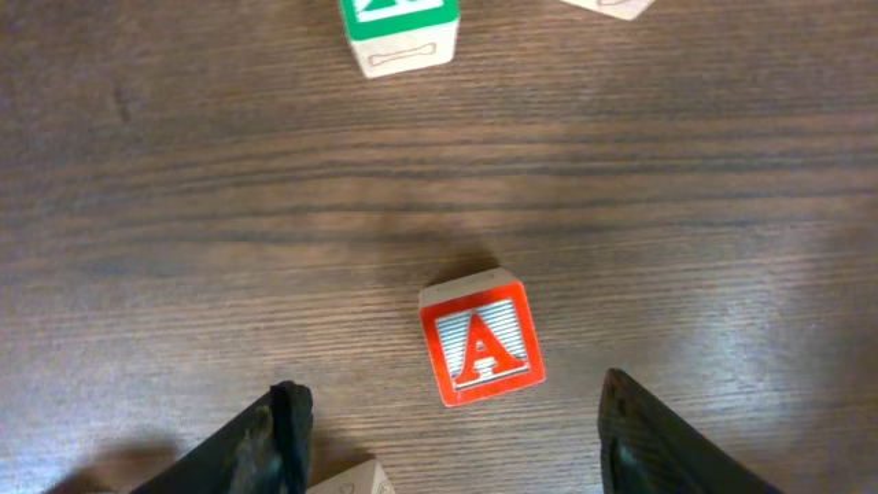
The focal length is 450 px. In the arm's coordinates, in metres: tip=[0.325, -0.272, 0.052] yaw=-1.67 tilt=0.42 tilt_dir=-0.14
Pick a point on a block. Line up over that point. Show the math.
Block: pixel (476, 321)
Spot straight below the gripper: (434, 364)
Error right in the image ≈ 0.012 m
Error up in the image ≈ 0.011 m
Image right, in the arm's axes = (cos(yaw), sin(yaw)) = (cos(-1.67), sin(-1.67)) = (-0.099, -0.995)
Image up, in the arm's axes = (-sin(yaw), cos(yaw)) = (0.995, -0.099)
Move = error right · image right + error up · image up = 0.012 · (-0.099, -0.995) + 0.011 · (0.995, -0.099) = (0.010, -0.013) m
New position = tip + move = (0.325, -0.272) + (0.010, -0.013) = (0.335, -0.285) m
Length of the move = √(0.010² + (-0.013)²) = 0.016 m
Lined up before moving (within 0.02 m)? 0.016 < 0.02, so yes
